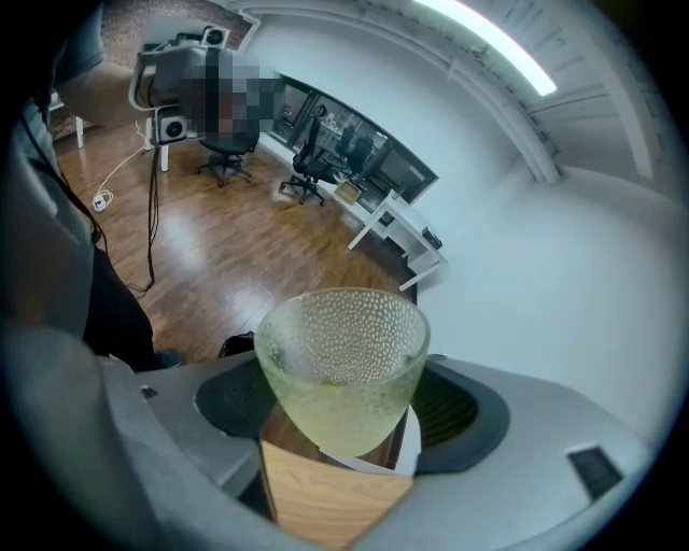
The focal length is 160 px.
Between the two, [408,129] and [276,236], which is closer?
[276,236]

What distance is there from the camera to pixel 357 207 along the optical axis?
2844mm

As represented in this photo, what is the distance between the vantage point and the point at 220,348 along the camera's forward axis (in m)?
0.759

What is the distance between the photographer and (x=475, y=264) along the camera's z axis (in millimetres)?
1496

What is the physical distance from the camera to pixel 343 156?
2397 mm

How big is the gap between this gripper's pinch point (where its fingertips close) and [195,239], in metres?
1.462

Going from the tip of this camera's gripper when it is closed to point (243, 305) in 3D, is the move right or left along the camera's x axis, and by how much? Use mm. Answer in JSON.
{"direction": "left", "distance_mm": 656}

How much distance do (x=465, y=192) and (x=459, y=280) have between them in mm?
1283

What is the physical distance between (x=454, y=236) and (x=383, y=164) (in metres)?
1.580

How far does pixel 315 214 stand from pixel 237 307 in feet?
4.920

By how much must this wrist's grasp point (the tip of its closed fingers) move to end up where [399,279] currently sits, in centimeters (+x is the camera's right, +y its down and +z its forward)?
(80.3, 5.6, 213.9)

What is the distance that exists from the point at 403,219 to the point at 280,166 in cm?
220.4

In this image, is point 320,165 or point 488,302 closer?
point 488,302

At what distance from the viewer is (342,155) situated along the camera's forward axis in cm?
238.7

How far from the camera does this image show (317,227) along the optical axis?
188.2cm

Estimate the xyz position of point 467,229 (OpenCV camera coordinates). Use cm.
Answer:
(168.6, -57.0, 187.9)

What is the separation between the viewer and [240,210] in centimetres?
139.1

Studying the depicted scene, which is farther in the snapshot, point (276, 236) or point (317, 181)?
point (317, 181)

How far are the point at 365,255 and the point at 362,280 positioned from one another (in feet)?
1.488

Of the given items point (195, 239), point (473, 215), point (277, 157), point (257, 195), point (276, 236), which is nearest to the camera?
point (195, 239)

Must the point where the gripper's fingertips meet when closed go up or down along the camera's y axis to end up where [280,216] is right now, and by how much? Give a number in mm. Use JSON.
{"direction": "up", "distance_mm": 643}

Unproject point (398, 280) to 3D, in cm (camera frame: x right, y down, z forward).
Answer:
(76.5, 12.2, 220.5)

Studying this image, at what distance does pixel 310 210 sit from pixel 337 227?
419 mm

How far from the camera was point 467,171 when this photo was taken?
167.3cm

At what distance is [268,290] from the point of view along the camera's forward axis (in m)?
1.135

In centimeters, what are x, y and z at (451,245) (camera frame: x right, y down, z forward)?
(155.0, -37.0, 209.1)

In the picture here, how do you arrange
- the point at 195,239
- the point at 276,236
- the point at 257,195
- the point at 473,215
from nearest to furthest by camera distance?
the point at 195,239, the point at 276,236, the point at 257,195, the point at 473,215
